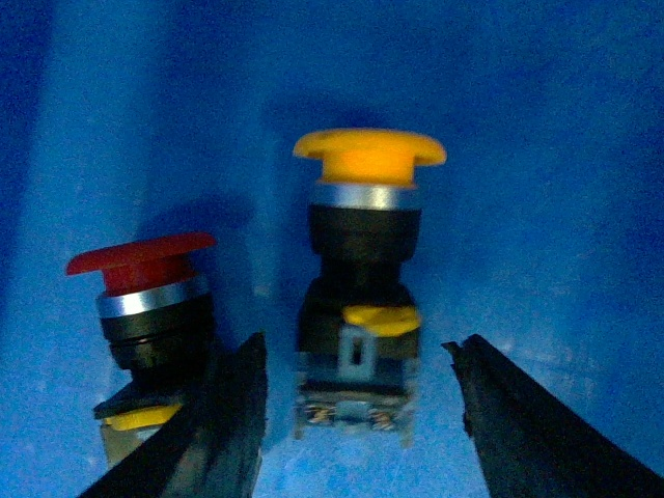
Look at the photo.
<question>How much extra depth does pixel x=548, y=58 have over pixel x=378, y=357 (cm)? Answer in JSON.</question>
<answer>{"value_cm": 2.7}</answer>
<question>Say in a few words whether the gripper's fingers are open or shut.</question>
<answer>Open, fingers apart</answer>
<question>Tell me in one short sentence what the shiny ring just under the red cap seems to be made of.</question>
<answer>It seems to be made of silvery metal.</answer>
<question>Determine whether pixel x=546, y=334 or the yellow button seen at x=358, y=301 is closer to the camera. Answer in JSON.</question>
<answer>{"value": "yellow button seen at x=358, y=301"}</answer>
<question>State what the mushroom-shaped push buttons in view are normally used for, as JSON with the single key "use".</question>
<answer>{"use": "being pressed by hand to control or stop a machine"}</answer>
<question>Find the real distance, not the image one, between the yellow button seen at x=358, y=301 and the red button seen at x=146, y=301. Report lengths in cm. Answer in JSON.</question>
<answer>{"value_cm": 5.6}</answer>
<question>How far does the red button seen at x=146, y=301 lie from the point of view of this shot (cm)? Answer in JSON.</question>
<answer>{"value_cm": 10.9}</answer>
